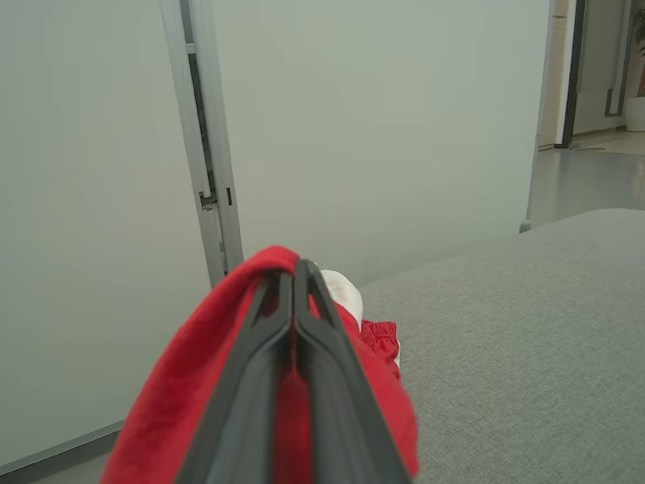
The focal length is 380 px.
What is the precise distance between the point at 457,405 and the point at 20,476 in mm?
808

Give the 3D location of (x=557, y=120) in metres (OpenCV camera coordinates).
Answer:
(2.022, -1.050, 3.446)

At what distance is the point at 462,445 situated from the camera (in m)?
0.307

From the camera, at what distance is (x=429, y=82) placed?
911mm

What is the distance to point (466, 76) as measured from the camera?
0.970 metres

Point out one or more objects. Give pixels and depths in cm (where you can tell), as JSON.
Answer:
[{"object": "seat", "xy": [557, 332], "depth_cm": 44.5}, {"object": "red cloth", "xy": [171, 418]}]

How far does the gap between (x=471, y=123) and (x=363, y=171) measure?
14.06 inches

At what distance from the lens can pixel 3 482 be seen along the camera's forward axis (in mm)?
626

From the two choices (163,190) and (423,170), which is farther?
(423,170)

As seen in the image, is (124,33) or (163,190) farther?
(163,190)

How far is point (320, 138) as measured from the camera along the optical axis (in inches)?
31.47

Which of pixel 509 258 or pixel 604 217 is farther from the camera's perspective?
pixel 604 217

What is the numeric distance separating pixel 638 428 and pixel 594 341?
11.9cm

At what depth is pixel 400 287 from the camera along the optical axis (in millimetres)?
552

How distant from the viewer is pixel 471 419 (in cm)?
33.3

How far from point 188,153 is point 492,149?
84.4 centimetres

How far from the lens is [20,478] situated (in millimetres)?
636

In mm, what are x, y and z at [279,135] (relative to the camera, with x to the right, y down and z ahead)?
(-86, -213, 748)
